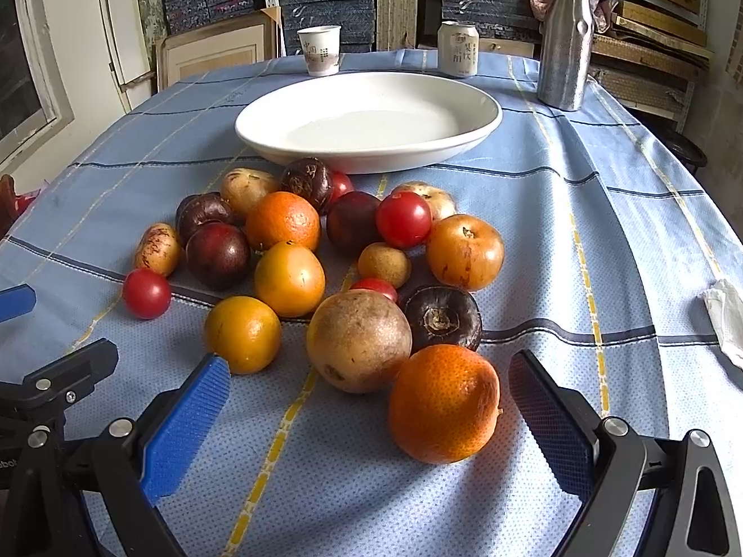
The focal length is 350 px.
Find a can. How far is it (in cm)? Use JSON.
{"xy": [458, 39], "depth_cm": 43.7}
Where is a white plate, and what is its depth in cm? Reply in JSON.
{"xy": [361, 121], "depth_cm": 35.1}
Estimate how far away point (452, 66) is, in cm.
47.2
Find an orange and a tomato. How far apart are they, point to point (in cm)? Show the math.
Orange: at (446, 395), depth ≈ 10.7 cm
Tomato: at (404, 215), depth ≈ 17.9 cm
Difference in the image plane ≈ 6.8 cm
Depth difference = 17.9 − 10.7 = 7.2 cm
Total distance = √(difference in the image plane² + depth difference²) = √(6.8² + 7.2²) = 9.9 cm
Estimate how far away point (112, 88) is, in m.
1.07
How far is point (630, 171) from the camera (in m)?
0.28
